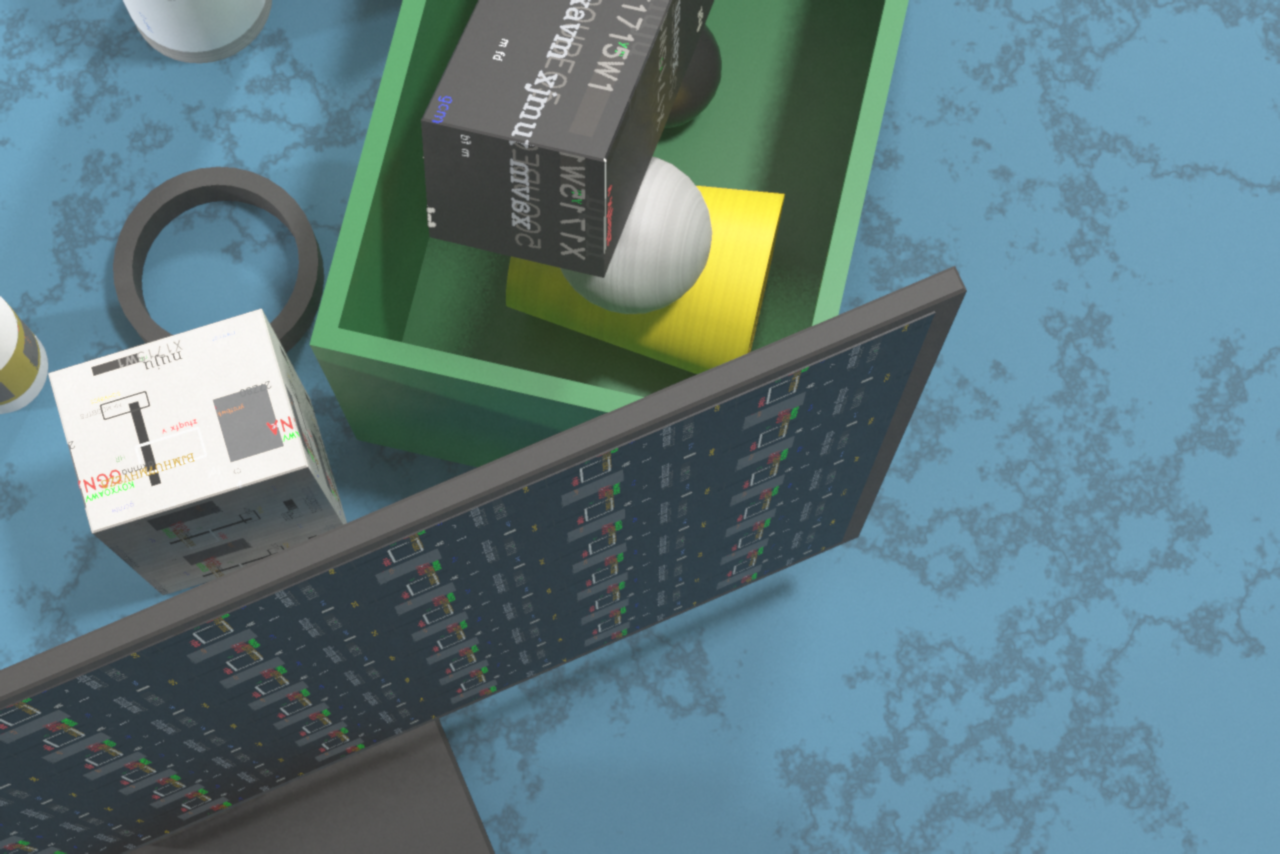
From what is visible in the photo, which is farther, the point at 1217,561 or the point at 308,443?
the point at 1217,561

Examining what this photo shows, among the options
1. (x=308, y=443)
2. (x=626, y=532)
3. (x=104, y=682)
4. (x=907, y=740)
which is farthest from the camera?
(x=907, y=740)

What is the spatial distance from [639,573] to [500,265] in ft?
0.98

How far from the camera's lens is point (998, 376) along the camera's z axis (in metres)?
1.18

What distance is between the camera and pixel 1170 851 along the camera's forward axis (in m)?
1.13

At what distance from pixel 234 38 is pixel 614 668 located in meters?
0.34

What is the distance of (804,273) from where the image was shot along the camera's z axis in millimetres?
1190

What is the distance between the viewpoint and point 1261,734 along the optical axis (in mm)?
1145

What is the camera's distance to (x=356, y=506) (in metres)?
1.17

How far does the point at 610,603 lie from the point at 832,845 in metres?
0.23

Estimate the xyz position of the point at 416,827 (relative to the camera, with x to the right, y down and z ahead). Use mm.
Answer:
(-98, 176, 1127)

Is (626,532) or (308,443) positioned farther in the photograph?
(308,443)

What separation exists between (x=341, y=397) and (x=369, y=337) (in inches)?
3.46

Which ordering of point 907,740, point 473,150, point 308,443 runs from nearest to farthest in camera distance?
point 473,150 → point 308,443 → point 907,740

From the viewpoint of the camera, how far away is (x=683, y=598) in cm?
103.0

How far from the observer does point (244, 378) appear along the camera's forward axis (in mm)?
1024

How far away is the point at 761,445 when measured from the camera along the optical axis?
79.7cm

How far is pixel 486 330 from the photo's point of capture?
3.887 feet

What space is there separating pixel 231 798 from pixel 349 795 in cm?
11.2

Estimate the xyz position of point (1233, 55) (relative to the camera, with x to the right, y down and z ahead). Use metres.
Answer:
(0.281, -0.176, 1.217)

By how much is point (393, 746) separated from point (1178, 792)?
348 mm

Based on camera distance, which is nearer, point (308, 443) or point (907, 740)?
point (308, 443)

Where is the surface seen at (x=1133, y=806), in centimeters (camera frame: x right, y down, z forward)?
(21.9, 16.8, 113.8)
